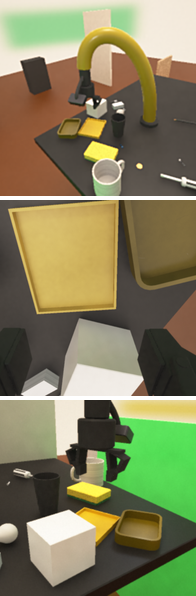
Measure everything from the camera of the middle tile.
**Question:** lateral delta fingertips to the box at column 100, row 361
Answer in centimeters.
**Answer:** Right 1.7cm

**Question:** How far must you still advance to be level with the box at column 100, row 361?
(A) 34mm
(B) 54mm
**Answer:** (B)

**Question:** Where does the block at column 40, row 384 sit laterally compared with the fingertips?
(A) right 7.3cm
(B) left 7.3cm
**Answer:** (B)

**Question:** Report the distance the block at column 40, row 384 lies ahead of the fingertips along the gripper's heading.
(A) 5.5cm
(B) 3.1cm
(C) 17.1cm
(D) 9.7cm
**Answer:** (D)

